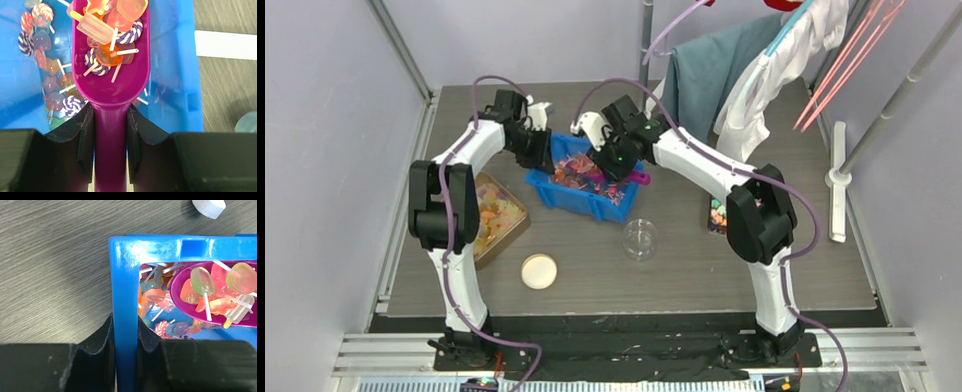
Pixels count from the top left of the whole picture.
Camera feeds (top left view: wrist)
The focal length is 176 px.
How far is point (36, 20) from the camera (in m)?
0.195
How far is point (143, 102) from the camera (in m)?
0.220
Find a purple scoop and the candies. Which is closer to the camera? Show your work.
Purple scoop: at (109, 89), depth ~ 13.2 cm
Candies: at (42, 36), depth ~ 19.8 cm
Depths: 13.2 < 19.8
Answer: purple scoop
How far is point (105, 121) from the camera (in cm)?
11.7
